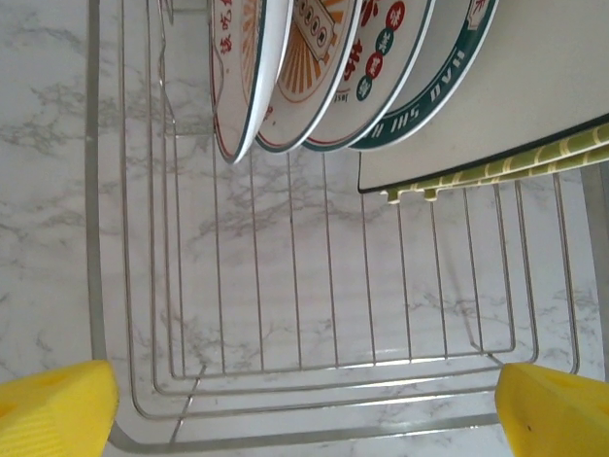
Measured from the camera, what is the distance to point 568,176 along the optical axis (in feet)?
1.186

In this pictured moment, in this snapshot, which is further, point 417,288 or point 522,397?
point 417,288

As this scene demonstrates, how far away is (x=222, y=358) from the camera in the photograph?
319 millimetres

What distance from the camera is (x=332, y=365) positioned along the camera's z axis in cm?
32.6

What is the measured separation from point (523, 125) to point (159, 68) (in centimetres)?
29.4

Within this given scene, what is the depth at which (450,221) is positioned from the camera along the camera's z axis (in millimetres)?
348

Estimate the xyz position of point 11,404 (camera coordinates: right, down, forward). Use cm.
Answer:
(-5.4, 3.2, 6.9)

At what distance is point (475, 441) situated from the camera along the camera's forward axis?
0.328 metres

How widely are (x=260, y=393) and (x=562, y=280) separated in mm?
292

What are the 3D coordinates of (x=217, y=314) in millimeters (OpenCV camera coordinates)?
(-74, 73, 324)

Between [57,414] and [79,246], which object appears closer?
[57,414]

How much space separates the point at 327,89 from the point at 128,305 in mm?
239

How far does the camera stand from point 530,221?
0.354 meters

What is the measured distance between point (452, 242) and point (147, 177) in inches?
10.90

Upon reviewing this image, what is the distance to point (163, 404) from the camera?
31.3 centimetres

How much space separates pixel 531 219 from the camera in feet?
1.161

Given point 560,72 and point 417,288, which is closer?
point 560,72

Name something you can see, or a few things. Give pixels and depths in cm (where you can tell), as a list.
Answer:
- silver wire dish rack (285,289)
- square white plate (519,85): 20.8 cm
